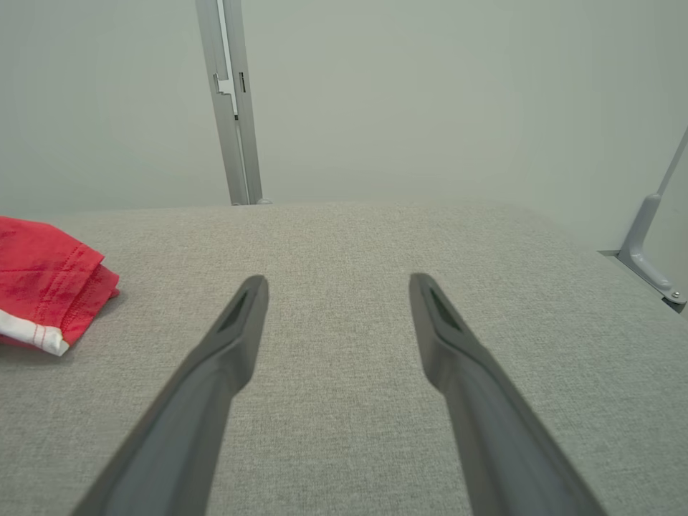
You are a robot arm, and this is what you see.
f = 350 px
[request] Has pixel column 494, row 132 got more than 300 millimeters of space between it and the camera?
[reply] Yes.
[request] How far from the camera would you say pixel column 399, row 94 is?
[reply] 672 millimeters.
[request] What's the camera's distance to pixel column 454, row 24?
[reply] 612 millimeters.
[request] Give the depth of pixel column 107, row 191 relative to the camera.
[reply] 704 millimeters.
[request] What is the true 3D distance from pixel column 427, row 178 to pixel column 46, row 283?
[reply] 691 millimeters.
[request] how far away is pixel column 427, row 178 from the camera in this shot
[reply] 770 millimeters.
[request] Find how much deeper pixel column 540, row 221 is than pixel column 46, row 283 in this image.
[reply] 217 millimeters.
